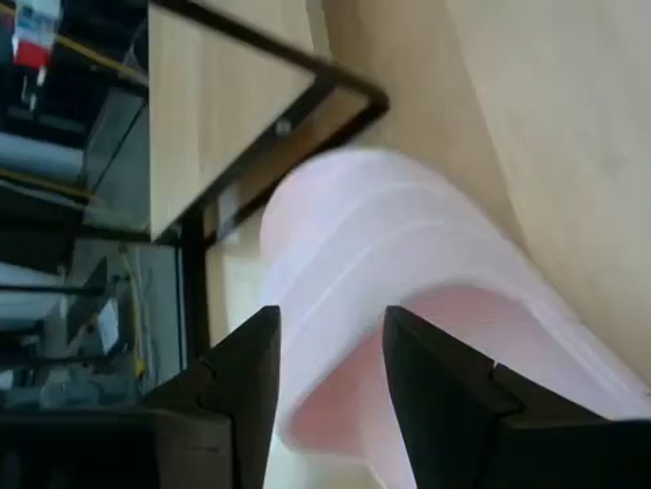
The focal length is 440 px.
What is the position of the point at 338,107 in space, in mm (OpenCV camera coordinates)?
(7, -75, 244)

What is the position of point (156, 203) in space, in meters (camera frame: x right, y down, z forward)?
(-0.127, -0.031, 0.322)

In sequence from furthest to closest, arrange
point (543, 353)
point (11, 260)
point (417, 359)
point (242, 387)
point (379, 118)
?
point (11, 260)
point (379, 118)
point (543, 353)
point (417, 359)
point (242, 387)

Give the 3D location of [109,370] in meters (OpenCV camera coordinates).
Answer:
(-1.594, 0.924, 3.110)

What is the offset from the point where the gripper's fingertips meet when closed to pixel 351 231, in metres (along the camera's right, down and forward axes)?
(0.007, -0.025, 0.057)

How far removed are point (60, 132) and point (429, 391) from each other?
209.68 inches

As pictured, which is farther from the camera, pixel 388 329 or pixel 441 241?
pixel 441 241

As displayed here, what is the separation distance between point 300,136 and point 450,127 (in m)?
0.104

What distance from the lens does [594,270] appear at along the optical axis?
141 millimetres

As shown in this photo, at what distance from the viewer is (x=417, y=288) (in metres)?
0.146

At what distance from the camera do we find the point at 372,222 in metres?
0.164

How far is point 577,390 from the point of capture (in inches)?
5.26

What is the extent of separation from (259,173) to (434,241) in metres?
0.174

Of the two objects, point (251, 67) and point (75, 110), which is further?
point (75, 110)

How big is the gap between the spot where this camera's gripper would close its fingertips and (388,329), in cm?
1.3

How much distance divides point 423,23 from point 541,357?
155mm

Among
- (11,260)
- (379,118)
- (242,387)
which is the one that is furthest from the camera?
(11,260)

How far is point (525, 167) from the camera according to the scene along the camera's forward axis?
0.535ft

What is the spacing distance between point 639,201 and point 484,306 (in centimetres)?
5.4

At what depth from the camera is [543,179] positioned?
15.7 centimetres

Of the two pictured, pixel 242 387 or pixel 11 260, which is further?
pixel 11 260

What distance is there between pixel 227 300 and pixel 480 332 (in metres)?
0.206

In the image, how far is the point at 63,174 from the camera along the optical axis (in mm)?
4462

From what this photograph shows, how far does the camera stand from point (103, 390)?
107.27 inches

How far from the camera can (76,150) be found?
4.607 metres

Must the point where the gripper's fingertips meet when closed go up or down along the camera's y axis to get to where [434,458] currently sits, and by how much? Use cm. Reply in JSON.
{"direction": "down", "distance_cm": 1.8}

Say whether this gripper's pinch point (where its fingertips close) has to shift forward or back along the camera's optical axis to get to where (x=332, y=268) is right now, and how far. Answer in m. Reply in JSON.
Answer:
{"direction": "forward", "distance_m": 0.055}
